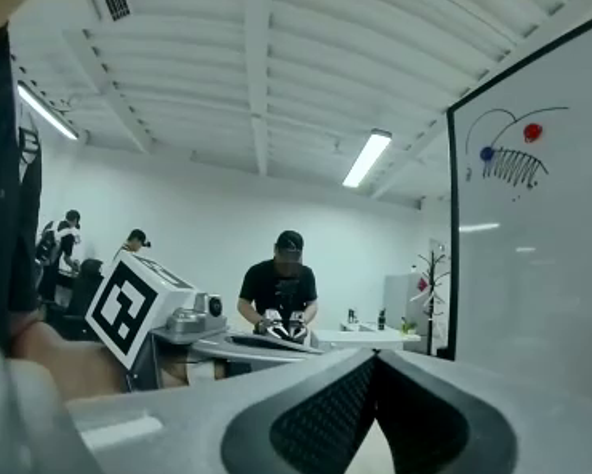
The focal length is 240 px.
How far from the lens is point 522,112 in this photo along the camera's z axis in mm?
273

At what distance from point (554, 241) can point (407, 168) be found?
2687 mm

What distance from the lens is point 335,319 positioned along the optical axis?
3.29 meters

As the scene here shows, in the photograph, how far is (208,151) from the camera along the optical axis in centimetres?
357.4

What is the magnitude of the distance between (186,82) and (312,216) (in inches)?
89.44

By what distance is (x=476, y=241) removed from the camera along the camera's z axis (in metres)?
0.36

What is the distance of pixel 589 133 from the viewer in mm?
157

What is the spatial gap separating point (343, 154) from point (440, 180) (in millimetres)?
1451

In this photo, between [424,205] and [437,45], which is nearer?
[437,45]

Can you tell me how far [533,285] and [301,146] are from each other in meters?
3.02

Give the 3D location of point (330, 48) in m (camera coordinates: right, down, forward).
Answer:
(0.167, -1.407, 1.542)

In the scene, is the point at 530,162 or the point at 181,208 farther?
the point at 181,208

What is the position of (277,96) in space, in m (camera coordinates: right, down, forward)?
(-0.241, -1.347, 2.228)

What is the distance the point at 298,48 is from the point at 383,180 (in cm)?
204.7

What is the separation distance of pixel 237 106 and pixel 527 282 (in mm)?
2832

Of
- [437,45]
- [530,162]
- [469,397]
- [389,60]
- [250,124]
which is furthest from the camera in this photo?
[250,124]

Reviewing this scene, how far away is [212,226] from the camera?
11.334 ft

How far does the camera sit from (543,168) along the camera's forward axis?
0.23 metres

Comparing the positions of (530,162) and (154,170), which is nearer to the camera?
(530,162)

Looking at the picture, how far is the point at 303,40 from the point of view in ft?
5.04

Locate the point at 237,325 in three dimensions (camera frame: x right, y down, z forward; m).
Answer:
(-0.808, 1.164, 3.261)

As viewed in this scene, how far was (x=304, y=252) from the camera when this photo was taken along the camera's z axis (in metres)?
3.44

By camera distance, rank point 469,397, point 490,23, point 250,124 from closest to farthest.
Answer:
point 469,397, point 490,23, point 250,124
